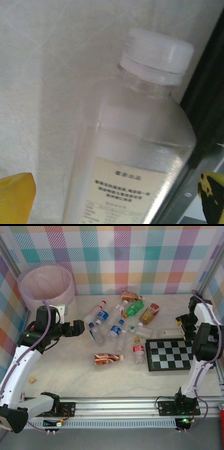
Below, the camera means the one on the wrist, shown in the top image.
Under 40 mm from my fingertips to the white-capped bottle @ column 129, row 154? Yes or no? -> yes
